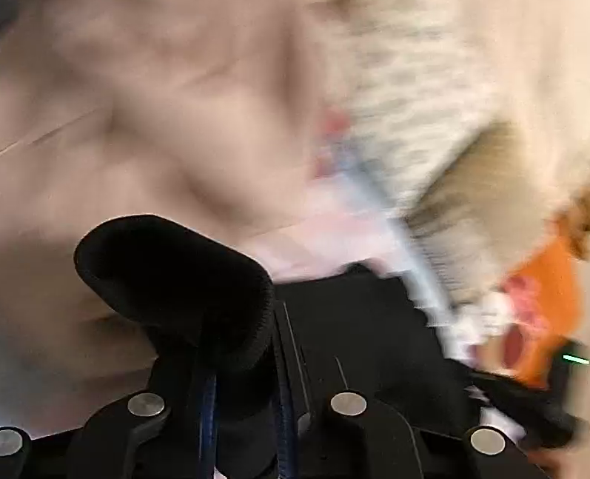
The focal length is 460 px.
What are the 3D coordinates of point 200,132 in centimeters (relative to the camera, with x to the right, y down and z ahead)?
(-4.8, -5.6, 22.7)

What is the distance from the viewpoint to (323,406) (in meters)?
0.08

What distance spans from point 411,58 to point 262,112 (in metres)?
0.63

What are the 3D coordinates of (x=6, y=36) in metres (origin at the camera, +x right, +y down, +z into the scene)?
(-0.157, -0.111, 0.195)

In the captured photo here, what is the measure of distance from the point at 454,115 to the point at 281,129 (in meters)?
0.71

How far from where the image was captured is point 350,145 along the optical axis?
33.17 inches

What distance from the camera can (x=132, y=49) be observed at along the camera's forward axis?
19.0 centimetres

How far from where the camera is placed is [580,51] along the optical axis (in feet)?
3.71

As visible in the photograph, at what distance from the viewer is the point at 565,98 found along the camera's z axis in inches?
45.24

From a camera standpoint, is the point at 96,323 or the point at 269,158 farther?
the point at 269,158

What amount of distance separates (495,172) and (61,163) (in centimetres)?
97.0

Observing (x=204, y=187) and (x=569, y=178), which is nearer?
(x=204, y=187)

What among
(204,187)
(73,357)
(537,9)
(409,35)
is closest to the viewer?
(73,357)

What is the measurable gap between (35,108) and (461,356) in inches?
43.48

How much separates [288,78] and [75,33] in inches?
5.65

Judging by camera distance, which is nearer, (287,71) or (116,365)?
(116,365)

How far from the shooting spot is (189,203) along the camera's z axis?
9.66 inches

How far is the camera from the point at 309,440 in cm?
7.4

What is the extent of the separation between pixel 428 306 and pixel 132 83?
0.89m

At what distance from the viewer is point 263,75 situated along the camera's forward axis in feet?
0.87

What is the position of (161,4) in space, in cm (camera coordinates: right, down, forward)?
(-6.0, -10.8, 18.3)

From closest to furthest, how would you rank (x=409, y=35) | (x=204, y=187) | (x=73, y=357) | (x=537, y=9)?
1. (x=73, y=357)
2. (x=204, y=187)
3. (x=409, y=35)
4. (x=537, y=9)

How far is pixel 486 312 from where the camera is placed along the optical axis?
1.09 m
